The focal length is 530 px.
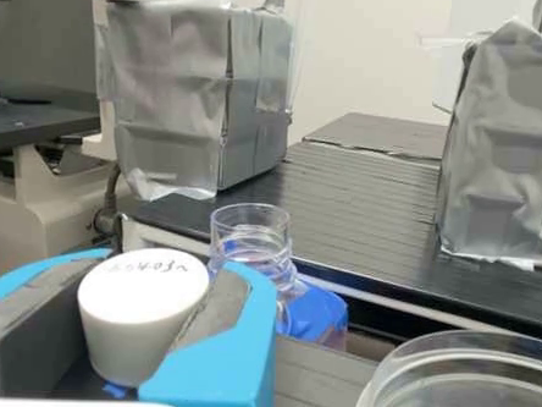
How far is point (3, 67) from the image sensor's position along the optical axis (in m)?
1.180

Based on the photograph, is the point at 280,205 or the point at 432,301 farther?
the point at 280,205

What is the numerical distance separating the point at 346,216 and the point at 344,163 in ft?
0.466

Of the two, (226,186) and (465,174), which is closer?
(465,174)

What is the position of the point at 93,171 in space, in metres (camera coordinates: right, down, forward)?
(-0.147, -0.026, 0.466)

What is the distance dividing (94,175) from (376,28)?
2.891ft

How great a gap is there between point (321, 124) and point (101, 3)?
0.963 m

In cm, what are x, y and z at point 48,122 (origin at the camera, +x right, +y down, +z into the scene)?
(-16.2, -5.8, 41.4)

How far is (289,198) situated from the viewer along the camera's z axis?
1.190 feet

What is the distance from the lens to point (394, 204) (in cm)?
36.8

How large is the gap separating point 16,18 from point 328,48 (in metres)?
0.647

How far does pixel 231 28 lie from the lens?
1.075ft

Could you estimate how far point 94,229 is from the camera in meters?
0.461

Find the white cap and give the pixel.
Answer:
[144, 312]

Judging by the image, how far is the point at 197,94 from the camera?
0.344m

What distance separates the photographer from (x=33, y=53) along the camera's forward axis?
3.893 feet

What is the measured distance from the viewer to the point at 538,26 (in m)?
0.300

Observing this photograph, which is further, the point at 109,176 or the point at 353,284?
the point at 109,176

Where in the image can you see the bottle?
[256, 240]
